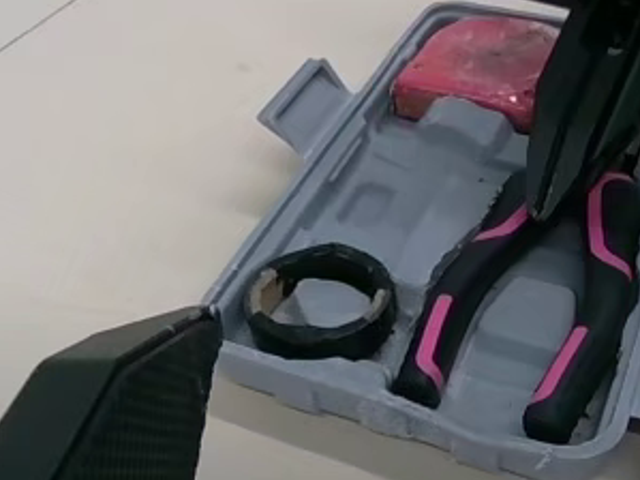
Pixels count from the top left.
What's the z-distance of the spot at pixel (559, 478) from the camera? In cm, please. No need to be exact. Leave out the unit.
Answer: 20
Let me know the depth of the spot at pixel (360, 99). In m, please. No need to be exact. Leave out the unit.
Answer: 0.31
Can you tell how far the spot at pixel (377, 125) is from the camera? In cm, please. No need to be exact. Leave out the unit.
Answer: 31
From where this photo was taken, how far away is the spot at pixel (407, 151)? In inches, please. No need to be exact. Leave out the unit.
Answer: 12
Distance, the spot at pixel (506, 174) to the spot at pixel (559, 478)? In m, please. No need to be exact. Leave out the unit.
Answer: 0.12
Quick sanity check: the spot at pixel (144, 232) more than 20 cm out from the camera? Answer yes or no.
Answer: yes
